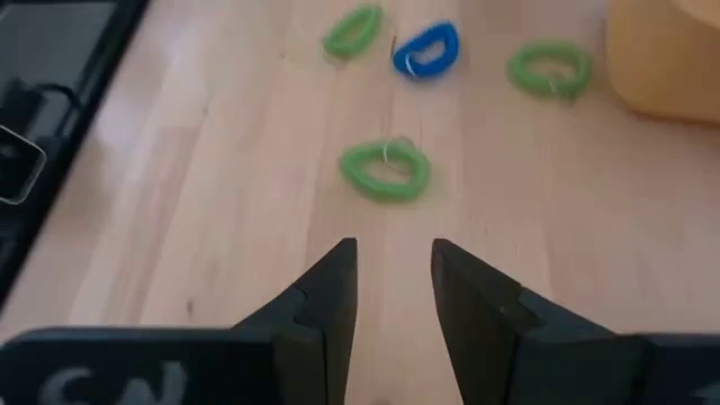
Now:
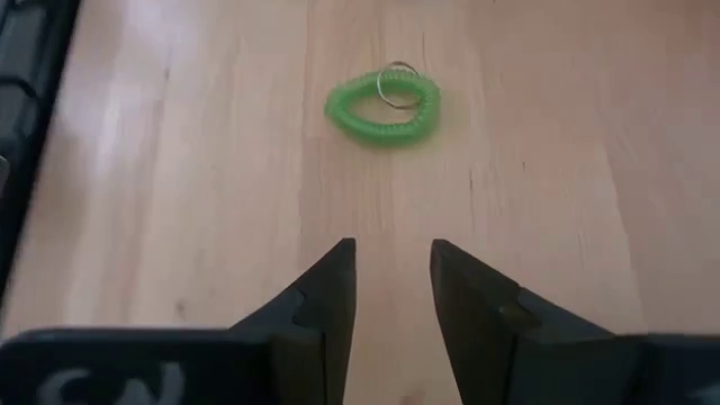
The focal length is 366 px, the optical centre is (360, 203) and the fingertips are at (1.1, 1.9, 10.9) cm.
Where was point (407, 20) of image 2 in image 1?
[411, 105]
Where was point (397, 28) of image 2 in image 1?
[403, 111]
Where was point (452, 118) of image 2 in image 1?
[437, 186]
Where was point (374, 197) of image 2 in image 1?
[370, 239]
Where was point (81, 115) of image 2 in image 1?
[117, 129]
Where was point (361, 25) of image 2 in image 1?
[376, 102]
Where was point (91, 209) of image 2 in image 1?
[115, 213]
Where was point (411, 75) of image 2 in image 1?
[409, 148]
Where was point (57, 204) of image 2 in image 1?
[83, 205]
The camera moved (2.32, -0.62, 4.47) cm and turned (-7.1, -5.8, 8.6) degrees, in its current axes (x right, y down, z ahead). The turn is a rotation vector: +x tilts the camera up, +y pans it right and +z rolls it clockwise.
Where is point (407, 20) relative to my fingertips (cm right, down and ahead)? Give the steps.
Match in image 1: (411, 105)
Lens distortion: small
With the camera's turn undone = (411, 105) rotated by (7.1, 5.8, -8.6) degrees = (433, 42)
Disparity in x = 433 − 407 = 26 px
Pixels from centre = 433 − 360 = 73 px
Depth = (focal length × move right − pixels from centre × move ahead) ÷ disparity = (366 × 2.32 − 73 × 4.47) ÷ 26 = (849.12 − 326.31) ÷ 26 = 522.81 ÷ 26 = 20.1 cm
Right of the camera = (x − centre x) × depth ÷ focal length = (407 − 360) × 20.1 ÷ 366 = 2.6 cm
Down from the camera = (y − centre y) × depth ÷ focal length = (20 − 203) × 20.1 ÷ 366 = -10.1 cm
From the fingertips = (right, down, depth) − fingertips = (2.6, -10.1, 20.1) − (1.1, 1.9, 10.9) = (1.5, -12.0, 9.2) cm
If I closed now, would that point be between the fingertips? no
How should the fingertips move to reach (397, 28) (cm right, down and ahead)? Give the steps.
Match in image 1: (403, 111)
Lens distortion: small
With the camera's turn undone = (403, 111) rotated by (7.1, 5.8, -8.6) degrees = (425, 51)
Disparity in x = 425 − 397 = 28 px
Pixels from centre = 425 − 360 = 65 px
Depth = (focal length × move right − pixels from centre × move ahead) ÷ disparity = (366 × 2.32 − 65 × 4.47) ÷ 28 = (849.12 − 290.55) ÷ 28 = 558.57 ÷ 28 = 19.9 cm
Right of the camera = (x − centre x) × depth ÷ focal length = (397 − 360) × 19.9 ÷ 366 = 2.0 cm
Down from the camera = (y − centre y) × depth ÷ focal length = (28 − 203) × 19.9 ÷ 366 = -9.5 cm
From the fingertips = (right, down, depth) − fingertips = (2.0, -9.5, 19.9) − (1.1, 1.9, 10.9) = (0.9, -11.4, 9.0) cm
If I closed now, would that point be between the fingertips? no
